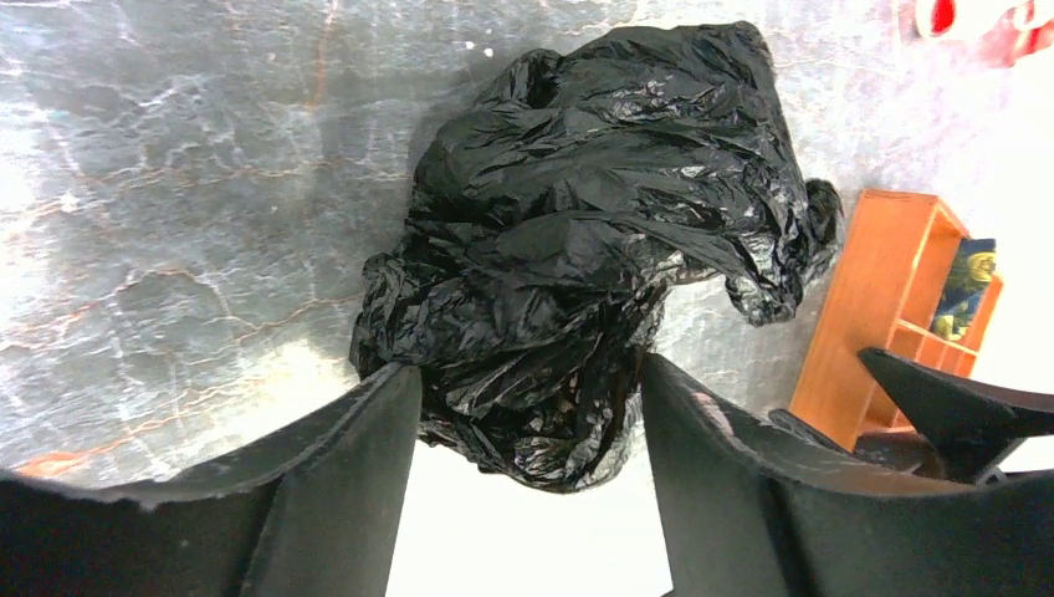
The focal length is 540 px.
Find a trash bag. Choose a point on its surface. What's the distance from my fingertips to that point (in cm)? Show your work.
Where the fingertips would meet: pixel (528, 367), depth ≈ 14.9 cm
Trash bag: pixel (584, 236), depth ≈ 12.6 cm
Forward = object depth - fingertip depth = 12.6 - 14.9 = -2.3 cm
Right of the fingertips ≈ 1.4 cm
Down from the fingertips ≈ -3.3 cm
Total distance = √(forward² + right² + down²) = √((-2.3)² + 1.4² + (-3.3)²) = 4.3 cm
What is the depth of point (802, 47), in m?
0.295
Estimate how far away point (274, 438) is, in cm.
9.0
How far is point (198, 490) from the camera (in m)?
0.063
